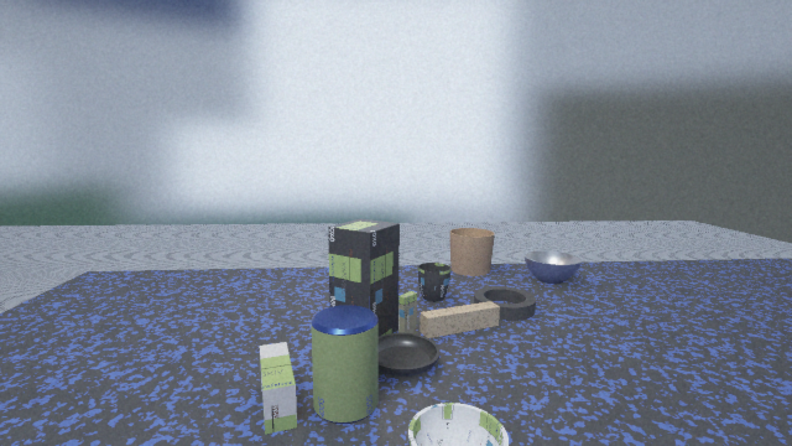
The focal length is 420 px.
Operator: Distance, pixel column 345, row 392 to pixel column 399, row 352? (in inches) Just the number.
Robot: 7
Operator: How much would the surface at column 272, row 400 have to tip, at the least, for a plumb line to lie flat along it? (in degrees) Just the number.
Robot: 0
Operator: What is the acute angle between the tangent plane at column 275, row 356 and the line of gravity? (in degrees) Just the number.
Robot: 90
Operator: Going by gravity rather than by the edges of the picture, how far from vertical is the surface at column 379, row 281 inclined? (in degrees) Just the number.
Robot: 0
